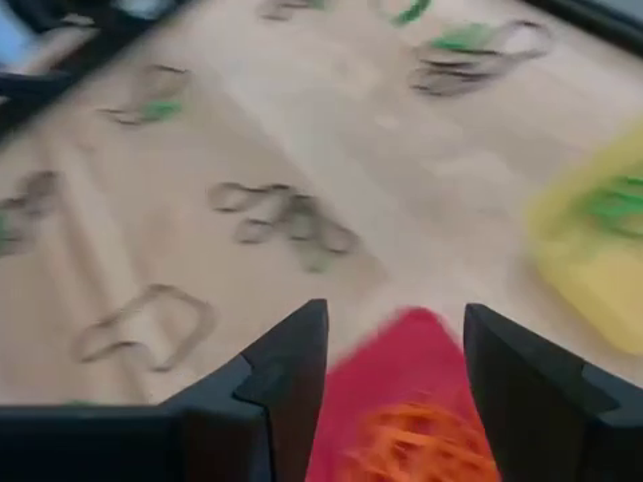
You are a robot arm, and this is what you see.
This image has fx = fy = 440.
**Question:** which is deeper point 28,332 or point 473,334
**Answer:** point 28,332

**Question:** Tell me how far into the scene point 114,196 sits, measured from the camera. I need it in m.
**Answer:** approx. 0.53 meters

**Question:** I'd like the distance from the camera to point 111,102. I need it in m.
**Answer:** approx. 0.63 meters

**Question:** Point 4,264 is how far from the camera in m?
**Answer:** approx. 0.55 meters

**Question:** camera distance: point 311,38 less than point 304,447?
**Answer:** no

**Question:** Quick check: how far is point 4,264 from point 28,332 in m?
**Answer:** approx. 0.12 meters

